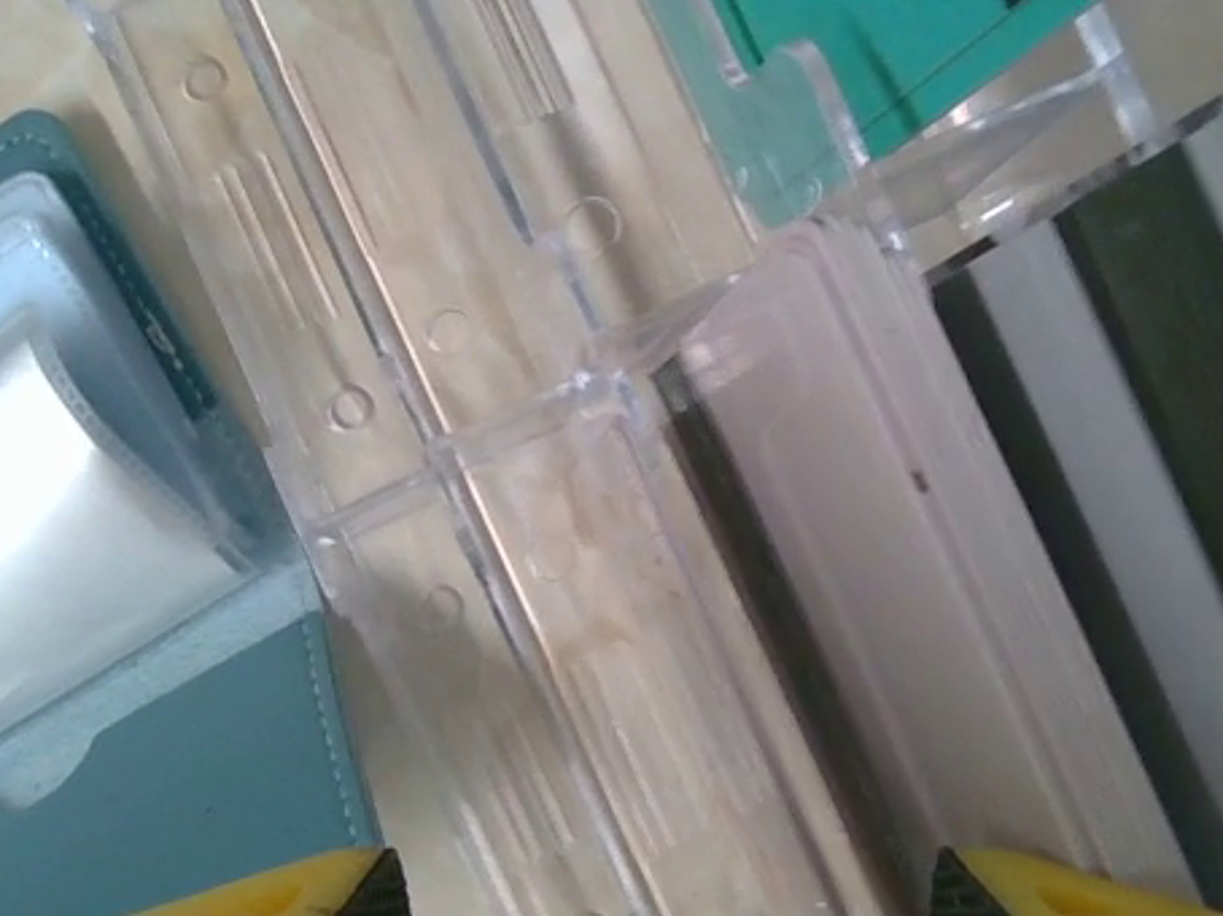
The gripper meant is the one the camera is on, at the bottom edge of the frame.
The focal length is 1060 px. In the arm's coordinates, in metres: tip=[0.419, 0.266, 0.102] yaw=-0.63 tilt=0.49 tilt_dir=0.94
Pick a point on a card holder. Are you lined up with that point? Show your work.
Card holder: pixel (184, 771)
Going straight down, the gripper lands at: (668, 732)
Offset right in the picture ≈ -0.076 m
Offset up in the picture ≈ -0.004 m
Picture right, in the arm's axes = (cos(yaw), sin(yaw)) = (cos(-0.63), sin(-0.63)) = (0.808, -0.589)
Picture up, in the arm's axes = (-sin(yaw), cos(yaw)) = (0.589, 0.808)
Move = offset right × picture right + offset up × picture up = -0.076 × (0.808, -0.589) + (-0.004) × (0.589, 0.808) = (-0.064, 0.042) m
Goal = tip + move = (0.419, 0.266) + (-0.064, 0.042) = (0.355, 0.308) m
Length of the move = √((-0.064)² + 0.042²) = 0.077 m
Lined up (within 0.02 m)? 0.077 ≥ 0.02, so no
